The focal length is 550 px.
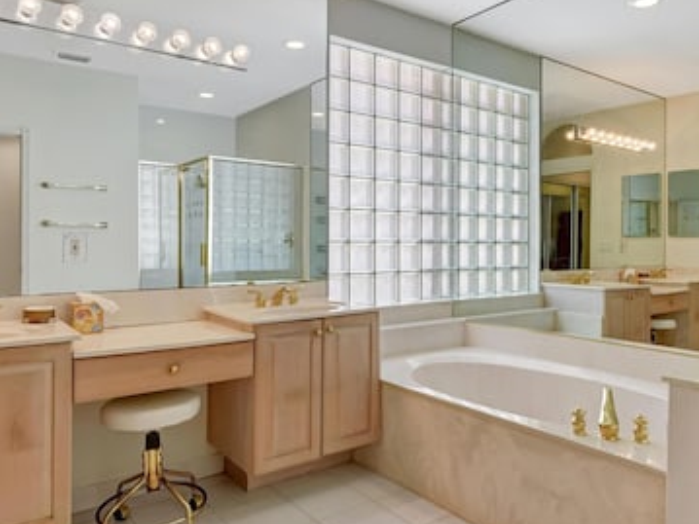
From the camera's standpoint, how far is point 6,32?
2.28 m

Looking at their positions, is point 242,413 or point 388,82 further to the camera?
point 388,82

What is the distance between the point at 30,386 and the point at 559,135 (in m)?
2.78

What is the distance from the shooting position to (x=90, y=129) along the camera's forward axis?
8.17 feet

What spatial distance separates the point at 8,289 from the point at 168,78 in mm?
1185

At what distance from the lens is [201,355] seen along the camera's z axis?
7.69ft

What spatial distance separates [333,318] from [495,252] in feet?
4.37

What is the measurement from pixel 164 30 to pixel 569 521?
2759 millimetres

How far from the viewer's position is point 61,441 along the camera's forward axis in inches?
80.7

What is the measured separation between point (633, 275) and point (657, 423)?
70 cm

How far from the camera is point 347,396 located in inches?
109

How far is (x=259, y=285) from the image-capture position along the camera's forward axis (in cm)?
301

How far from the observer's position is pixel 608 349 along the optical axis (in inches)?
111

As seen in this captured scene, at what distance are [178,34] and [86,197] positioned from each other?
0.93 m

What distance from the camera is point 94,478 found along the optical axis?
2.62 m

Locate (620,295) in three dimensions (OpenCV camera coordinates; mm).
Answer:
(1397, 162, 2780)

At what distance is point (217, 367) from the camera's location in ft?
7.84

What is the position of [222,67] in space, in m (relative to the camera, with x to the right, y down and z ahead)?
(-0.66, -1.03, 2.82)

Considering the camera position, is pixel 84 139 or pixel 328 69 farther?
pixel 328 69

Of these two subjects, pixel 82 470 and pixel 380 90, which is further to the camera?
pixel 380 90

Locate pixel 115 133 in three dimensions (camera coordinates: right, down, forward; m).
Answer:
(-1.08, -0.60, 2.53)
